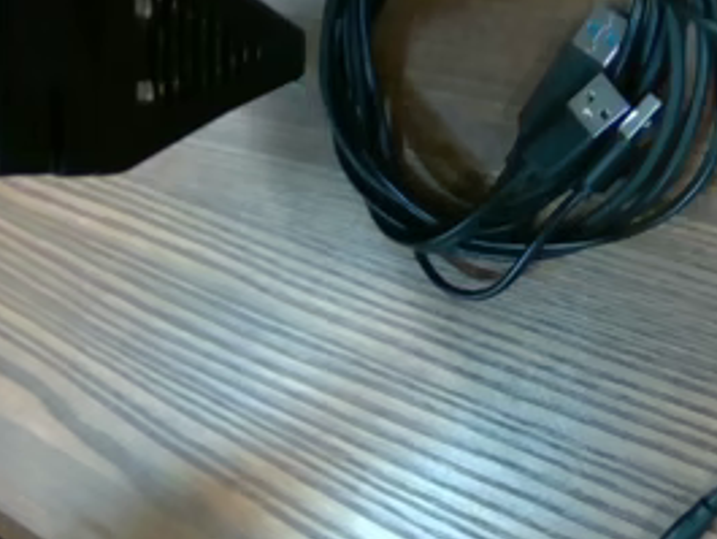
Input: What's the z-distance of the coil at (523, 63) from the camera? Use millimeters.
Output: Somewhere near 259 millimeters.
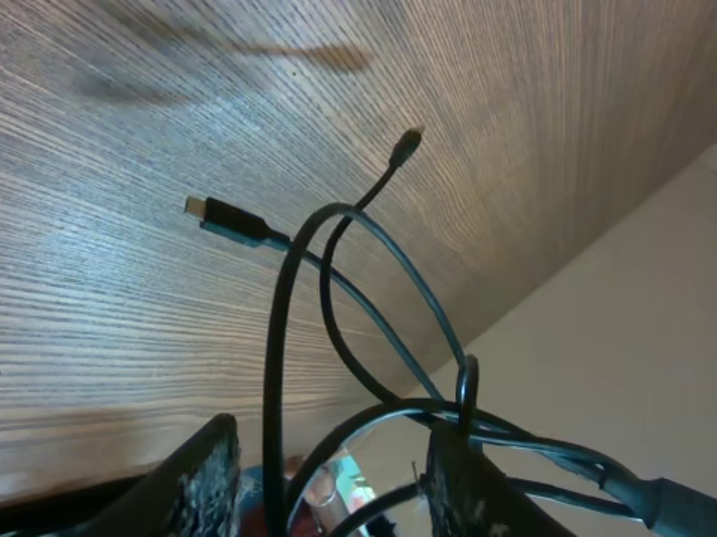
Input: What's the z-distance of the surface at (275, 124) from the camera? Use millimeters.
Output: Somewhere near 212 millimeters.
